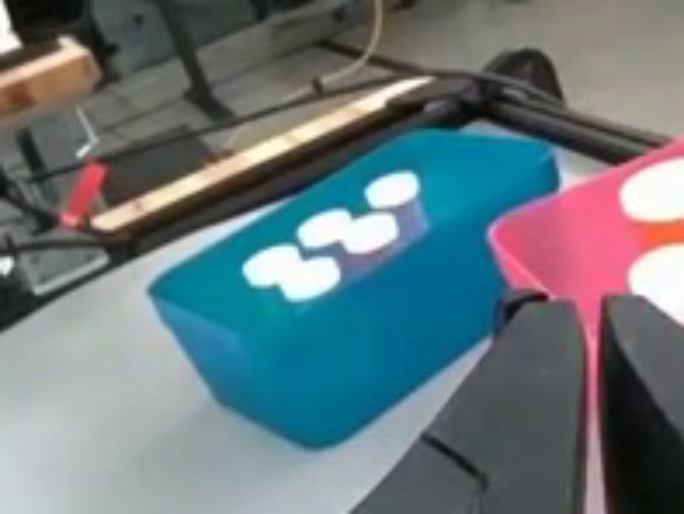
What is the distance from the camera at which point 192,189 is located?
0.82 m

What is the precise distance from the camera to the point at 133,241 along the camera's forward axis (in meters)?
0.78

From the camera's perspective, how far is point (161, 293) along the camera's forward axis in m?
0.56

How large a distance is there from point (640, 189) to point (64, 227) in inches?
17.85

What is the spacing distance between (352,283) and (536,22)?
11.511ft

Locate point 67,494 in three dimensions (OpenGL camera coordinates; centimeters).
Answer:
(-12.2, -10.7, -54.7)

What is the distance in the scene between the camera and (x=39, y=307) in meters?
0.76

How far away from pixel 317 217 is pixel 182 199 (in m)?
0.24

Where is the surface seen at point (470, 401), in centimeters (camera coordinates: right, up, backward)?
(1.0, -1.0, -8.2)

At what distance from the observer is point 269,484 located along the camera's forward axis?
0.49 m

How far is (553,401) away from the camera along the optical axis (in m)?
0.08

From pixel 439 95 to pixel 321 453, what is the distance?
1.265 feet

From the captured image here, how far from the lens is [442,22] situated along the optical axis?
414.5cm

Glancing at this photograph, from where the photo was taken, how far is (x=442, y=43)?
3.91 m

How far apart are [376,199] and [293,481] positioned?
15.0 centimetres

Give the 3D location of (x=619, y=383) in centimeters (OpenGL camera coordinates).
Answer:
(2.2, -1.0, -8.7)

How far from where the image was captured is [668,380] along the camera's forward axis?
0.272ft
